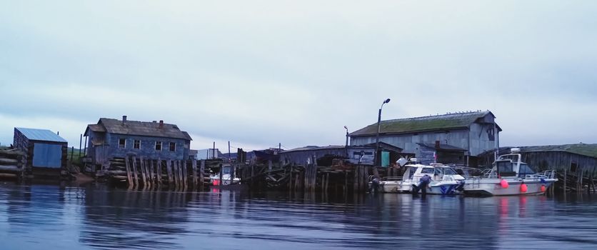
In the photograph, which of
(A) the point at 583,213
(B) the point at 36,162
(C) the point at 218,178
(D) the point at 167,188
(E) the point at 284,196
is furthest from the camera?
(C) the point at 218,178

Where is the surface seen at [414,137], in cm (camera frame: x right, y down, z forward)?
(1384, 149, 6662)

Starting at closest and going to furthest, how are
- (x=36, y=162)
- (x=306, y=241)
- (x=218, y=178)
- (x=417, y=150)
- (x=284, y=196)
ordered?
(x=306, y=241) < (x=284, y=196) < (x=36, y=162) < (x=218, y=178) < (x=417, y=150)

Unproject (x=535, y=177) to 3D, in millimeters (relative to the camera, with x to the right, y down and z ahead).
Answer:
(17381, 3854, 41000)

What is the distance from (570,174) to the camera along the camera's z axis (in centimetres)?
5412

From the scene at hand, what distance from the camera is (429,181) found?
3944 cm

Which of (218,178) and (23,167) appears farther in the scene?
(218,178)

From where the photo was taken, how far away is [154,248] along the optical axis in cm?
829

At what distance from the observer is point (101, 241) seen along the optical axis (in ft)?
28.9

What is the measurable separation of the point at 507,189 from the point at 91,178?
121 ft

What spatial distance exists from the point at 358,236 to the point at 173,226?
149 inches

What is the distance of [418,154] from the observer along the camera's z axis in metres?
62.7

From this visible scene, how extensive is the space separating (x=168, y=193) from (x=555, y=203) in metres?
19.8

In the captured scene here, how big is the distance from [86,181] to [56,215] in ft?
124

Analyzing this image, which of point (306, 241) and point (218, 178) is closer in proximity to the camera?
point (306, 241)

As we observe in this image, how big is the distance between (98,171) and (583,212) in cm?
3920

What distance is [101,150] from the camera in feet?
191

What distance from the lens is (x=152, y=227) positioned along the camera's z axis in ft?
36.4

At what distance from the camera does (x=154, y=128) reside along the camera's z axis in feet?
199

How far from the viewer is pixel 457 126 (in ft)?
207

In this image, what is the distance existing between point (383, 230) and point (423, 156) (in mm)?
48842

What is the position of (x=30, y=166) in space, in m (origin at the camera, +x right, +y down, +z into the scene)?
(-21.74, 3.33, 45.28)

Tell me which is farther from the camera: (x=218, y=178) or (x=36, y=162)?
(x=218, y=178)
